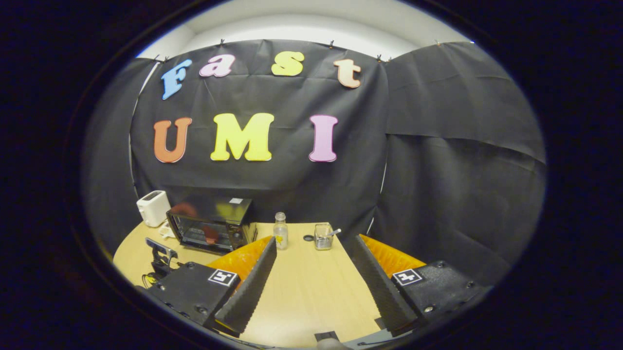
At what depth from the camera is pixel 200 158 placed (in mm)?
703

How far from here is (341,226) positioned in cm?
102.6

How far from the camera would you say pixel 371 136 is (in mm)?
914

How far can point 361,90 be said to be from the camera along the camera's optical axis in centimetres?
81.8

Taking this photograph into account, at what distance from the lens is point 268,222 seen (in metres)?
0.888

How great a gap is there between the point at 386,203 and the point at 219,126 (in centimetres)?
115.2

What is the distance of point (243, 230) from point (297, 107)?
74.1 cm

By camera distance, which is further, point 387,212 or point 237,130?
point 387,212

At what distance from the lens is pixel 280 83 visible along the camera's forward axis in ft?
2.370

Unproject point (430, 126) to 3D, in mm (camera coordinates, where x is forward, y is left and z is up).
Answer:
(587, -613, 311)

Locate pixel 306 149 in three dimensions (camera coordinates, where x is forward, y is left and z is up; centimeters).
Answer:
(83.9, 3.2, 18.7)

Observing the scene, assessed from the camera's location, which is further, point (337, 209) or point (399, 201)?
point (337, 209)

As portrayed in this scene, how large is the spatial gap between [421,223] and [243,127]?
113.0cm

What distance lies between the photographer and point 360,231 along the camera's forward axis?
1077 millimetres

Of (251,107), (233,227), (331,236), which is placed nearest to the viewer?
(233,227)

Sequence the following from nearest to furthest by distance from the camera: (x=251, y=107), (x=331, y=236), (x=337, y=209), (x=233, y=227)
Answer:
1. (x=233, y=227)
2. (x=331, y=236)
3. (x=251, y=107)
4. (x=337, y=209)

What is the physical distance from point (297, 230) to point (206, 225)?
1.485 ft

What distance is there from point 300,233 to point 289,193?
0.872ft

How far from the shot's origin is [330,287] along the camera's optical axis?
39.6cm

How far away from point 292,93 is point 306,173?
54.0 centimetres

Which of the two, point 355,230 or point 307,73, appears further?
point 355,230

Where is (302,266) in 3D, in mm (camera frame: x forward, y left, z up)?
(498, 40, -372)

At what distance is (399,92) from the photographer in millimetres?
751
